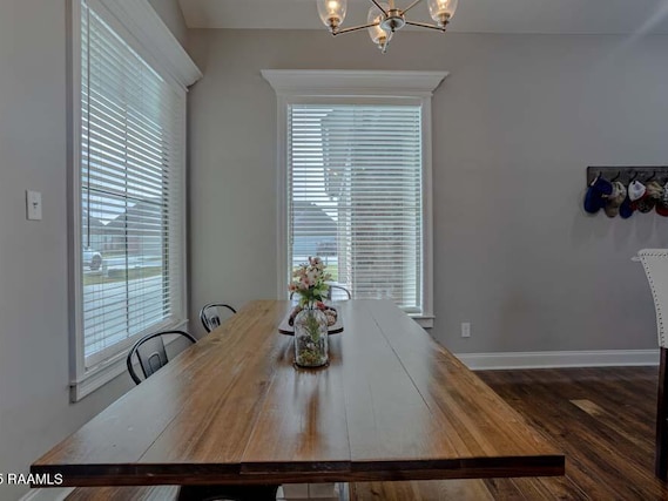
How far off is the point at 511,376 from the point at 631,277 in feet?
4.69

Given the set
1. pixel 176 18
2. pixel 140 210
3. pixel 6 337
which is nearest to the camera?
pixel 6 337

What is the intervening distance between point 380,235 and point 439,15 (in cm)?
185

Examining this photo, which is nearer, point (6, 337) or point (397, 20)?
point (6, 337)

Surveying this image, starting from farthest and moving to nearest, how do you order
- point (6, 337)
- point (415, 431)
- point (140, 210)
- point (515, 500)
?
point (140, 210) → point (515, 500) → point (6, 337) → point (415, 431)

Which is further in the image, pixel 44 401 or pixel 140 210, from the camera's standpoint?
pixel 140 210

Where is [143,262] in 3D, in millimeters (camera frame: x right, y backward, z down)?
(-1246, -2533, 77)

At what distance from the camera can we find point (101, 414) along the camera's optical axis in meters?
0.90

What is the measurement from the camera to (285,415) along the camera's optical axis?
91 centimetres

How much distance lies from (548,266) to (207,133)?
10.4 feet

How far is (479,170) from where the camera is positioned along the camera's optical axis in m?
3.35

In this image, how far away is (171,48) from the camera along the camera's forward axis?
268 centimetres

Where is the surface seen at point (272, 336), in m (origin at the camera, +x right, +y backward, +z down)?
(-0.26, -1.67, 0.37)

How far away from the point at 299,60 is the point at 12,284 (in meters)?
2.69

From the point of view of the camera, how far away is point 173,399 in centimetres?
100

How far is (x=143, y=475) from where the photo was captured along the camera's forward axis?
0.71 m

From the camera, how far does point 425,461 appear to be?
0.72 meters

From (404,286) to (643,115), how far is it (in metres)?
2.60

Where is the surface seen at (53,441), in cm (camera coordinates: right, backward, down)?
(-119, -164, 81)

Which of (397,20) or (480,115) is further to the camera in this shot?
(480,115)

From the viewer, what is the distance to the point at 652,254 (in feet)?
5.83

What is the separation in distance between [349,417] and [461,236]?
2735mm

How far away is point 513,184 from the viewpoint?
3.36 metres
